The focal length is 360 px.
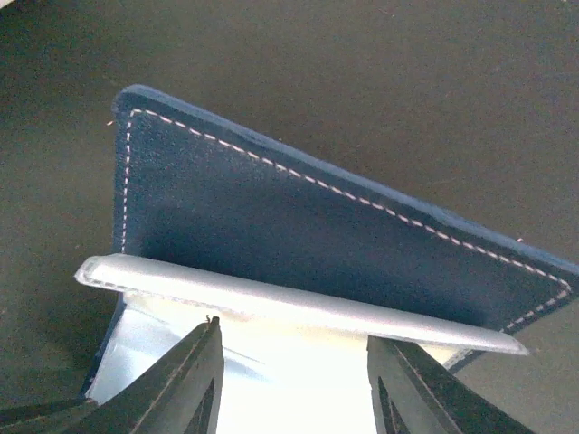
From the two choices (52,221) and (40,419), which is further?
(52,221)

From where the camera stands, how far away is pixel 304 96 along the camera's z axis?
12.2cm

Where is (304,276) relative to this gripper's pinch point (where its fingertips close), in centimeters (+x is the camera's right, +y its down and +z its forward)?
(0.2, -1.7, 0.2)

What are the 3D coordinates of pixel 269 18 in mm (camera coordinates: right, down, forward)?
(-6, -69, 121)

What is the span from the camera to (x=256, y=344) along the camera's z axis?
11.6 centimetres

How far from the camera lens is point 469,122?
123 mm

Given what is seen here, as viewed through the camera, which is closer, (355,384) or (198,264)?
(198,264)

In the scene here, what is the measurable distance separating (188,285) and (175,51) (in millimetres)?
86

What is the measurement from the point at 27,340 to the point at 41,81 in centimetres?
9.1

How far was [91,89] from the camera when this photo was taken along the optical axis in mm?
121

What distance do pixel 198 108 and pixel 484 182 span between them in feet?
0.335

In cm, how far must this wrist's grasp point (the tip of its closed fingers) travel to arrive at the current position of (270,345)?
2.2

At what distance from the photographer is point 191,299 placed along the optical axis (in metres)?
0.078

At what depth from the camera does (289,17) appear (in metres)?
0.121

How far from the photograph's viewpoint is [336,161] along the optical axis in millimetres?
122

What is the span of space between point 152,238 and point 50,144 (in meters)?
0.062

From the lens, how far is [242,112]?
122 mm

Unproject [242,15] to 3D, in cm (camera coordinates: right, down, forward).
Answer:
(-1.5, -7.0, 12.1)

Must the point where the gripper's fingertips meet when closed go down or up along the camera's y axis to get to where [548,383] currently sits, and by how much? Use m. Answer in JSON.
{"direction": "down", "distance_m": 0.026}

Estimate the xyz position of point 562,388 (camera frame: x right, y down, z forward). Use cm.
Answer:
(9.9, 6.1, 12.6)

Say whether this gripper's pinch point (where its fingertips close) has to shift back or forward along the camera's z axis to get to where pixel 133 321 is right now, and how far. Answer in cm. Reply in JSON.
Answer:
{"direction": "forward", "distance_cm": 2.2}

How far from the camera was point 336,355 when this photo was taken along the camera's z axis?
0.378ft

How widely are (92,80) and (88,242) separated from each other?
0.056 m

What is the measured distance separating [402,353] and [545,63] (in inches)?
4.62
